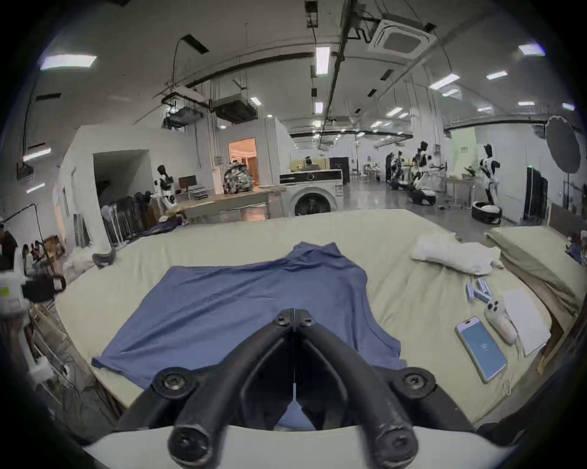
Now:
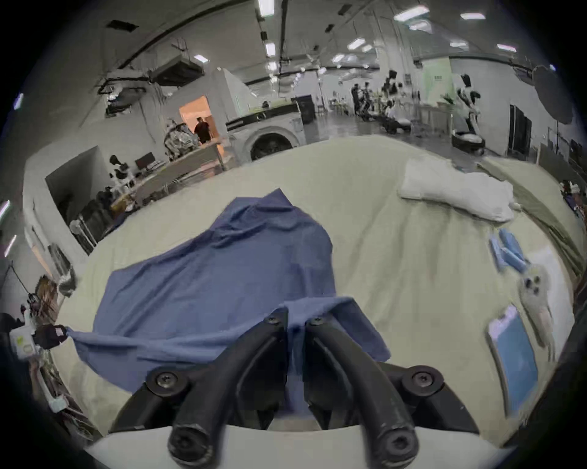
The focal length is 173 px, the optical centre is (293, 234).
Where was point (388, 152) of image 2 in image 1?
[408, 226]
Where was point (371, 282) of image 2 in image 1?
[387, 300]
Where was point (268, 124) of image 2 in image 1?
[314, 185]
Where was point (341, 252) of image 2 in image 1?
[371, 285]
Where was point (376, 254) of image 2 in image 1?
[391, 288]
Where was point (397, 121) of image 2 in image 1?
[424, 192]
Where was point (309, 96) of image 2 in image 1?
[346, 158]
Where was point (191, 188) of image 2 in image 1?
[247, 224]
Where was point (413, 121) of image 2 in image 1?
[439, 192]
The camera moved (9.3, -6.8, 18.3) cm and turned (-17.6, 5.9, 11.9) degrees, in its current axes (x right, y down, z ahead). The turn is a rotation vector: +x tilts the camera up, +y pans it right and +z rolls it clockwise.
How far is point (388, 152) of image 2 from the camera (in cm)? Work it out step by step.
Match in image 1: (408, 226)
Lens distortion: too large to triangulate
Depth: about 54.6 cm
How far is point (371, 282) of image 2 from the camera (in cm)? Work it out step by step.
Match in image 1: (387, 300)
Lens distortion: too large to triangulate
Depth: about 20.7 cm
